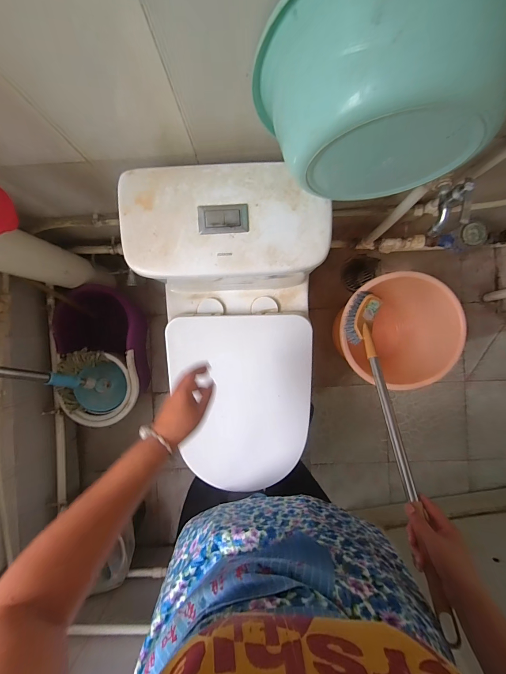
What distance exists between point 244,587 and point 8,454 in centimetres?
80.5

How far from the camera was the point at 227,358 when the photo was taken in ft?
2.509

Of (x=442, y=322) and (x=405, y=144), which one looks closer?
(x=405, y=144)

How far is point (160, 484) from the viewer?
1166 millimetres

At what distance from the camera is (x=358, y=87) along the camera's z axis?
11.58 inches

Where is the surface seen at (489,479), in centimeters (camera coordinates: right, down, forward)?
(88.3, 53.3, 113.0)

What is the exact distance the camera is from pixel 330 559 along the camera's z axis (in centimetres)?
41.9

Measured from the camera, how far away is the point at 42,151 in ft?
1.686

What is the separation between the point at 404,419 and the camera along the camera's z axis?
3.858 ft

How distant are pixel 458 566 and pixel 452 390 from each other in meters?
0.862

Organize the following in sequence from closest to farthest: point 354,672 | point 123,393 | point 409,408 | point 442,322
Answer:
1. point 354,672
2. point 442,322
3. point 123,393
4. point 409,408

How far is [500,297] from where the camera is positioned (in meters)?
1.079

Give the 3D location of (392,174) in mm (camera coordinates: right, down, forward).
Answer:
(184, -214, 400)

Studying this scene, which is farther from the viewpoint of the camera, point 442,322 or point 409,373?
point 409,373

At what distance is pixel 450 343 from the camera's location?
87.9 centimetres

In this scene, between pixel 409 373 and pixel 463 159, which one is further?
pixel 409 373

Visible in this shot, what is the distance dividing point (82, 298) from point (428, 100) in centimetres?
99.7

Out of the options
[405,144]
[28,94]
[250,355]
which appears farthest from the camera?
[250,355]

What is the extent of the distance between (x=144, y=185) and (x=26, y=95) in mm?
175

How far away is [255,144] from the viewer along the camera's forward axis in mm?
523

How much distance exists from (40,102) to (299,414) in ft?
2.439

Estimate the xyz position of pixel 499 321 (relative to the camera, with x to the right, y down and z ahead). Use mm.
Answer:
(902, -57, 1110)

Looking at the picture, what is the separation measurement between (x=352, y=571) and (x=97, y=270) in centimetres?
101.4
